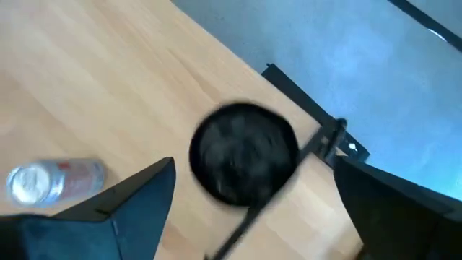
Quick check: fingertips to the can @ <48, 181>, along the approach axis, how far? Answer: roughly 0.146 meters
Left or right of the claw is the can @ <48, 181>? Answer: left
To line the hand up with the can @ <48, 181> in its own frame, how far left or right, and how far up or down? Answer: left: 0.234 meters and down: 0.101 meters
